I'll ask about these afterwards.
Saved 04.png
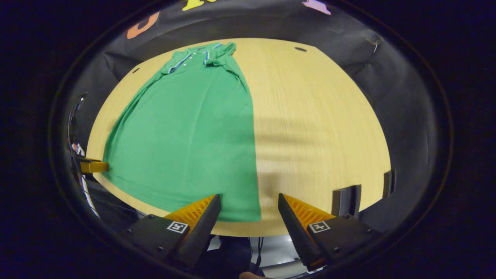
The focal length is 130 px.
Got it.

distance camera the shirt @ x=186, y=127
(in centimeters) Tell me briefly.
The depth of the shirt @ x=186, y=127 is 18 cm.
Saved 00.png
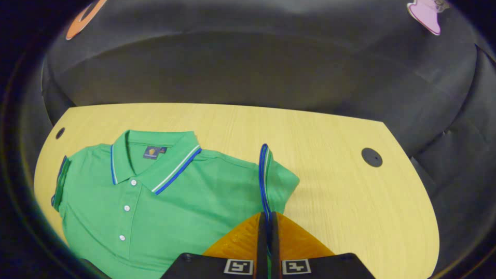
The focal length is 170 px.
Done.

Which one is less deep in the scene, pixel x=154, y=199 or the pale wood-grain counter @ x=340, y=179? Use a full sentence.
Pixel x=154, y=199 and the pale wood-grain counter @ x=340, y=179 differ in depth, and the closer of them is pixel x=154, y=199.
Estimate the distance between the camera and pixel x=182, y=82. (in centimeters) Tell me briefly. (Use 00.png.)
The camera sees pixel x=182, y=82 at a depth of 32 cm.
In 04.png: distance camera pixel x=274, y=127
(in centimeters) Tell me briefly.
In camera coordinates, pixel x=274, y=127 has a depth of 18 cm.
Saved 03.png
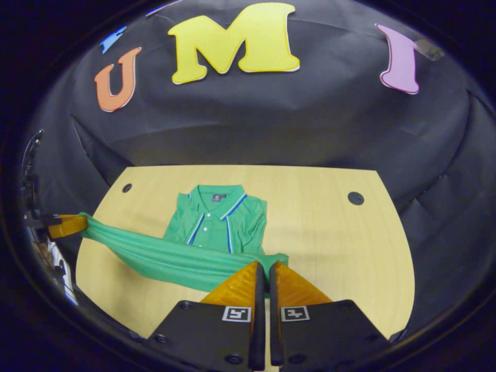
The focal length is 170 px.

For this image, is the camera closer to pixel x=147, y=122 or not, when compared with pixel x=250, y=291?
Nope.
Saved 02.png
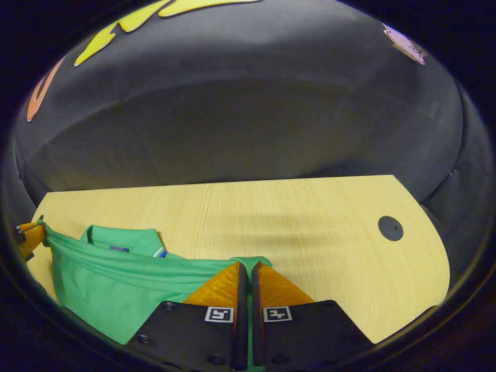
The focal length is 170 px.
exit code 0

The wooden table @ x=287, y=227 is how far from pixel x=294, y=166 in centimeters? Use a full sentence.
The distance of pixel x=294, y=166 from the wooden table @ x=287, y=227 is about 12 cm.
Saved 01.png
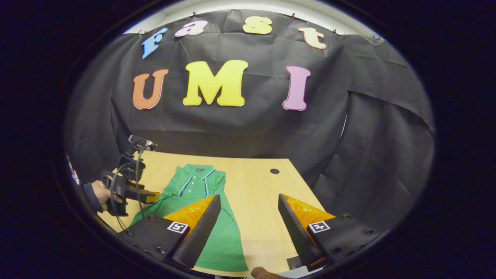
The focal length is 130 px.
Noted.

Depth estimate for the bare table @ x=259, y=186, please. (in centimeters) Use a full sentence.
The distance from the camera to the bare table @ x=259, y=186 is 53 cm.
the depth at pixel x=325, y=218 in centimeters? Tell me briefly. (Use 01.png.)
The camera is separated from pixel x=325, y=218 by 7 cm.
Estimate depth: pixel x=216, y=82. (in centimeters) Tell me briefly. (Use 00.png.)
The photo places pixel x=216, y=82 at a depth of 32 cm.
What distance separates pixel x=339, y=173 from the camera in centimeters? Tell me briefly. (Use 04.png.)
Pixel x=339, y=173 has a depth from the camera of 15 cm.
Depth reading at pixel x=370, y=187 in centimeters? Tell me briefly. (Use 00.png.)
The photo places pixel x=370, y=187 at a depth of 22 cm.
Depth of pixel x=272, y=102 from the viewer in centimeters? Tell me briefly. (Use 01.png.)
The camera is separated from pixel x=272, y=102 by 64 cm.
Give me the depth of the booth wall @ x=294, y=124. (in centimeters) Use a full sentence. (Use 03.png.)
Looking through the camera, the booth wall @ x=294, y=124 is about 42 cm away.
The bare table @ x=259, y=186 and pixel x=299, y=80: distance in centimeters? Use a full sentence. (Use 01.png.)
Measured point to point, the bare table @ x=259, y=186 and pixel x=299, y=80 are 69 cm apart.
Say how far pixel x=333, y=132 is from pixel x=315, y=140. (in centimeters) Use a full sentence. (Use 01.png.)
Measured point to point, pixel x=333, y=132 and pixel x=315, y=140 are 16 cm apart.
